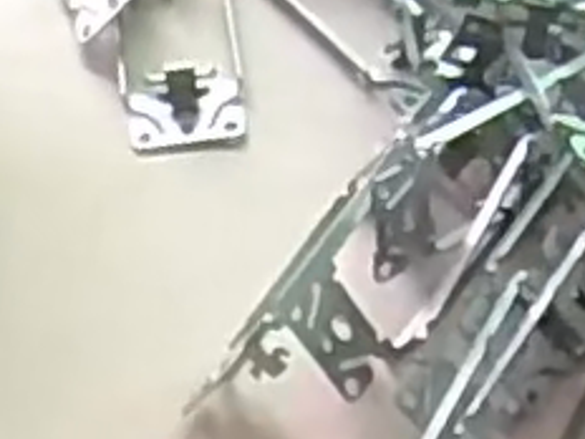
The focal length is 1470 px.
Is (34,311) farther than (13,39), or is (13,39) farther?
(13,39)

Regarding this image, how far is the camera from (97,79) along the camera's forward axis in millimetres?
443

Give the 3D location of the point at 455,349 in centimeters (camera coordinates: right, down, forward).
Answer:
(3.9, 3.1, 36.2)

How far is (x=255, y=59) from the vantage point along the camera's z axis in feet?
1.46

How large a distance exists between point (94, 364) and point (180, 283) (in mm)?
34

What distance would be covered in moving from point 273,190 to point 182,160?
0.03m

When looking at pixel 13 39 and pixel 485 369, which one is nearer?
pixel 485 369

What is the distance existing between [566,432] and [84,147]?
6.16 inches

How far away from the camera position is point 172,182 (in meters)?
0.42

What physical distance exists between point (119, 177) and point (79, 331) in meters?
0.05

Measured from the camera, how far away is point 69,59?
44.7 cm

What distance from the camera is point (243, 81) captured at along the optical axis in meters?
0.44

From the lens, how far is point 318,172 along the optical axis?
16.68 inches

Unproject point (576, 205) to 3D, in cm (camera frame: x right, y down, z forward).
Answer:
(7.6, -0.4, 40.5)

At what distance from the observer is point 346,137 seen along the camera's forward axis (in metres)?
0.43

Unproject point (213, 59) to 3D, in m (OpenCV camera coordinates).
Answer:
(-0.024, -0.048, 0.445)

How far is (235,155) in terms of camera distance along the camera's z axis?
429 millimetres

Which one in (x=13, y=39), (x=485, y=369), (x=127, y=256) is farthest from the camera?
(x=13, y=39)

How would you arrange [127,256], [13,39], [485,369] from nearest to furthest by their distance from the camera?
[485,369] → [127,256] → [13,39]

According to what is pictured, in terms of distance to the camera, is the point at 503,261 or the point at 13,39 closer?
the point at 503,261

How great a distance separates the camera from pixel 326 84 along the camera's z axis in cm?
44.2

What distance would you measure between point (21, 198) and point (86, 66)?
56 mm

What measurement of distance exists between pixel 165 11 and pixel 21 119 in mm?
65
